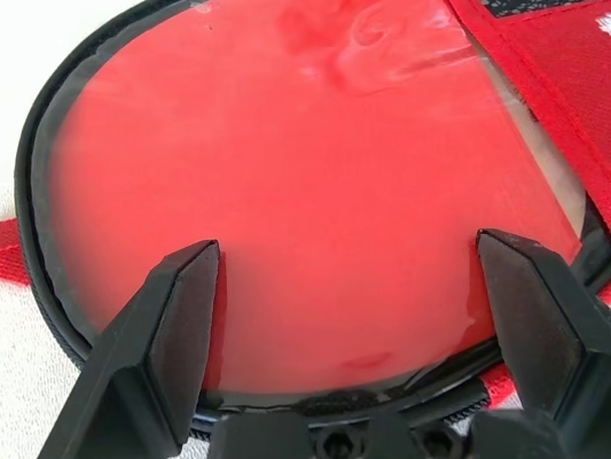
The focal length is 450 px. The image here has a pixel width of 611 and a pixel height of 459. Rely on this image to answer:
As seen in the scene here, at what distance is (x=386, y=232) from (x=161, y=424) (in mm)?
75

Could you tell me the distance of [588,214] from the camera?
126 mm

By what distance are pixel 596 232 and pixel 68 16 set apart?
0.22m

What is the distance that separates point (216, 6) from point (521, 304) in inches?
6.22

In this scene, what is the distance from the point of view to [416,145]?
0.14 m

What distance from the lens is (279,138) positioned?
0.15 m

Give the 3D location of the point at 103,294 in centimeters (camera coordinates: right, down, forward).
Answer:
(-5.6, 1.8, 12.6)

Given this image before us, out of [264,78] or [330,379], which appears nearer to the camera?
[330,379]

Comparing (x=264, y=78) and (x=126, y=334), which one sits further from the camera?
(x=264, y=78)

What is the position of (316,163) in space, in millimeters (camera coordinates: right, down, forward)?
(4, -20, 141)

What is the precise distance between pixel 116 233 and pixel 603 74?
0.16 metres

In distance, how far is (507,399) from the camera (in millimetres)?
105

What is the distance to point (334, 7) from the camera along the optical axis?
0.17m

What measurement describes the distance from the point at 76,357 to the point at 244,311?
0.147 ft

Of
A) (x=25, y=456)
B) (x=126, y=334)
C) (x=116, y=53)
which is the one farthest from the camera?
(x=116, y=53)

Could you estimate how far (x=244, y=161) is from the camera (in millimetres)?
144

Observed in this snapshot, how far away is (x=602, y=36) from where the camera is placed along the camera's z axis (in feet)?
0.48

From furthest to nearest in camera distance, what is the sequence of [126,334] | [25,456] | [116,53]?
1. [116,53]
2. [25,456]
3. [126,334]

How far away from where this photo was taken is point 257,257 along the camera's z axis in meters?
0.13

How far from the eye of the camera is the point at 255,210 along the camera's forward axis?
0.14 metres

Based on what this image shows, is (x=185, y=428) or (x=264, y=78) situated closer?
(x=185, y=428)

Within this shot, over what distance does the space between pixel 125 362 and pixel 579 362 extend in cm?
7.6

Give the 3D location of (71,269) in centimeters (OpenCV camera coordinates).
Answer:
(-6.7, 1.1, 13.0)
